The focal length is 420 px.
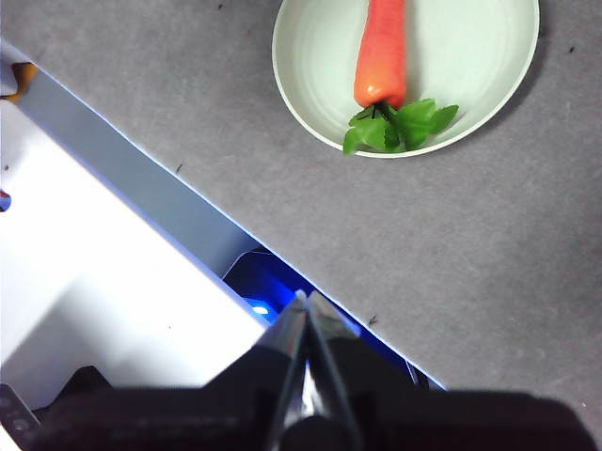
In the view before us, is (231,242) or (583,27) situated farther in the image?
(231,242)

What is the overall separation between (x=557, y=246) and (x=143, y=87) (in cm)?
37.8

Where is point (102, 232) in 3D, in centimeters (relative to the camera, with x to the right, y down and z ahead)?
(-19.1, 0.8, 39.5)

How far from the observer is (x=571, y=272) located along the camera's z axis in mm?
292

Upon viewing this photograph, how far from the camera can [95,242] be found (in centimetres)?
39.6

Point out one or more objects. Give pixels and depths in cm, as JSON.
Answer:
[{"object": "plate", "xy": [470, 66], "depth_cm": 32.7}, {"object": "carrot", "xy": [383, 56], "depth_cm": 31.1}]

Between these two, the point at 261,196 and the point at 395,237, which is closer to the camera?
the point at 395,237

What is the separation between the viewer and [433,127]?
30.6 cm

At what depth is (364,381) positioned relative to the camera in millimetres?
82

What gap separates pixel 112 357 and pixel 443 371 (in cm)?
27.8

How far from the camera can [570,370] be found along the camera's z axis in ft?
0.934

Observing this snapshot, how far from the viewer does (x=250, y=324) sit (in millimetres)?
346

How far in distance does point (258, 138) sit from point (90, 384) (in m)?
0.261

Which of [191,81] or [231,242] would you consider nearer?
[191,81]

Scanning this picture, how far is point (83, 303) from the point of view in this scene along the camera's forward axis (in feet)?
1.281

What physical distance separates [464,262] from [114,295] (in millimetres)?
300

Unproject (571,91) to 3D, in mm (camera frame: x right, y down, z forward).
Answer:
(190, -96, 308)

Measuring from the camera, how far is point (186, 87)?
395 mm
